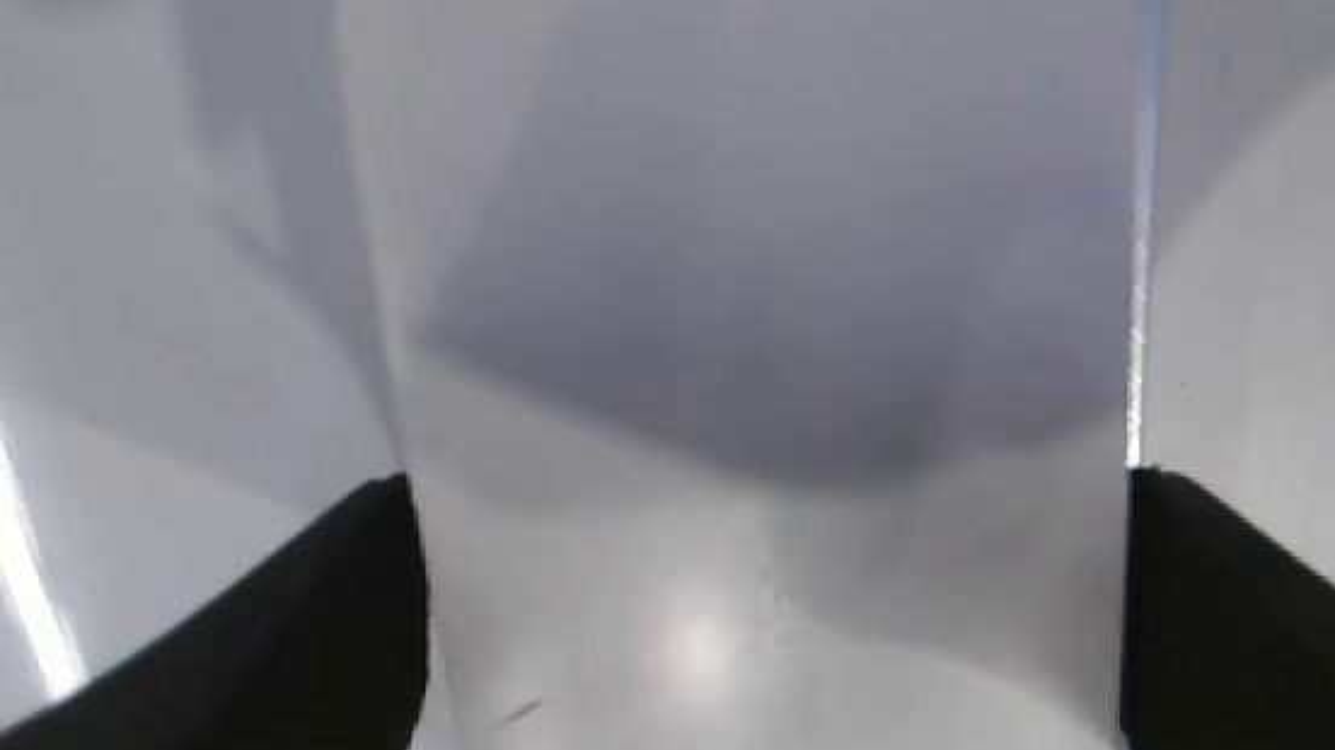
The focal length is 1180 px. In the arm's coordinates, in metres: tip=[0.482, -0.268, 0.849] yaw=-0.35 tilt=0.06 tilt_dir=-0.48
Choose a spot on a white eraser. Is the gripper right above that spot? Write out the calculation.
White eraser: pixel (753, 347)
Where the gripper would land: (768, 548)
Gap right in the image: about -0.002 m
Gap up in the image: about 0.028 m
Image right, in the arm's axes = (cos(yaw), sin(yaw)) = (cos(-0.35), sin(-0.35)) = (0.939, -0.343)
Image up, in the arm's axes = (-sin(yaw), cos(yaw)) = (0.343, 0.939)
Move = gap right * image right + gap up * image up = -0.002 * (0.939, -0.343) + 0.028 * (0.343, 0.939) = (0.008, 0.027) m
New position = tip + move = (0.482, -0.268) + (0.008, 0.027) = (0.490, -0.241) m
Distance to move = sqrt(0.008^2 + 0.027^2) = 0.028 m
Lined up (within 0.02 m)? 0.028 >= 0.02, so no
